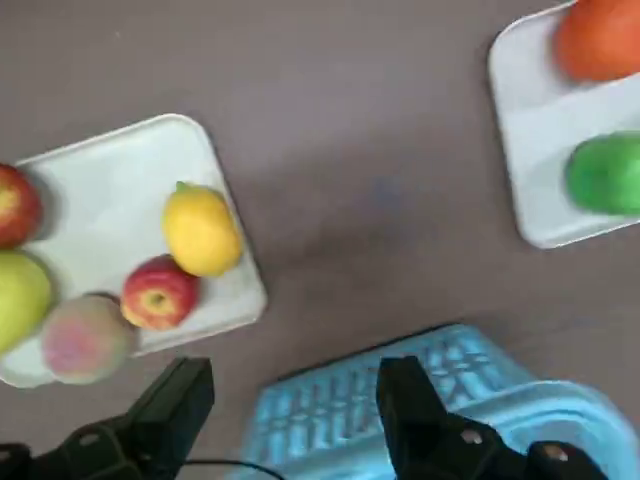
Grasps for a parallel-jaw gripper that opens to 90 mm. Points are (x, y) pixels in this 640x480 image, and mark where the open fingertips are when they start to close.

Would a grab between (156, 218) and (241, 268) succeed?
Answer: Yes

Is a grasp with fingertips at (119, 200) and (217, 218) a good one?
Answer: No

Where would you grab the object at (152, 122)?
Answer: [[177, 267], [203, 177]]

